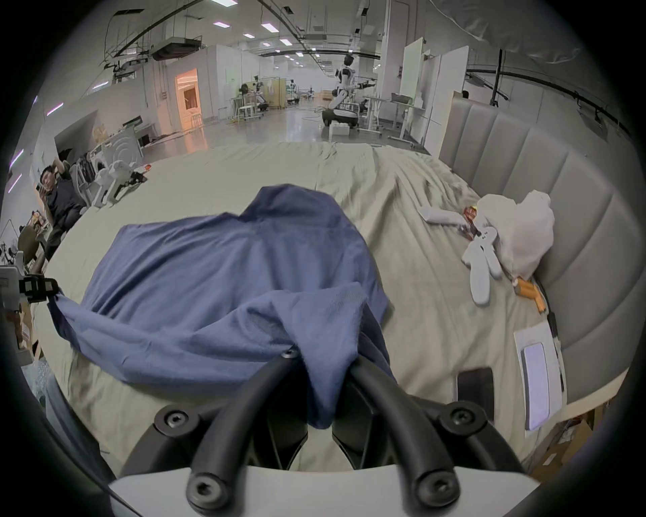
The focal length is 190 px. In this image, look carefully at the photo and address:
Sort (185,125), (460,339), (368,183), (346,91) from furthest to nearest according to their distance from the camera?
(185,125) → (346,91) → (368,183) → (460,339)

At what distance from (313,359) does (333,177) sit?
52.3 centimetres

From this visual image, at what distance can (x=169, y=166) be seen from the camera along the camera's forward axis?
26.72 inches

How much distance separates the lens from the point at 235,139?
286.7cm

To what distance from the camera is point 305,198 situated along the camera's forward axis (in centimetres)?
37.9

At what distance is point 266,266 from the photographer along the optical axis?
0.301 metres

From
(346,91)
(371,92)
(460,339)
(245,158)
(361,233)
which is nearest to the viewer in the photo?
(460,339)

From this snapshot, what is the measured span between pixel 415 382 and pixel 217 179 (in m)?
0.690

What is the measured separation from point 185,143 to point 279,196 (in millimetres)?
4990

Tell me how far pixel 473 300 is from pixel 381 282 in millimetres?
183

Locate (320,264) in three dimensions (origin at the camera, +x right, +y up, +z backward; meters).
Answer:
(-0.005, -0.009, -0.305)

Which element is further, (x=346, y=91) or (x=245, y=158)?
(x=346, y=91)

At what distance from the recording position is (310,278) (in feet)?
0.950

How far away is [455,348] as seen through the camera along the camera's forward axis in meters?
0.217

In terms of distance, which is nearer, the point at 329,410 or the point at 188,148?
the point at 329,410

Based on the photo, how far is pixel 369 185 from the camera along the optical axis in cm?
49.1

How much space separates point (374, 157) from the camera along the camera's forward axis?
659 millimetres

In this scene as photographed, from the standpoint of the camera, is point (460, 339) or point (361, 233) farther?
point (361, 233)

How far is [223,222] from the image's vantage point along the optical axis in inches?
13.89

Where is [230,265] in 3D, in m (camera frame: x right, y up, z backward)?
(-0.156, -0.011, -0.298)

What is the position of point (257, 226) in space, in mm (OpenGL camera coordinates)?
(-125, 62, -349)

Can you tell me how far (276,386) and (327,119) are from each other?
404.8 centimetres

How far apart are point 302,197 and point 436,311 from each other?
326 millimetres
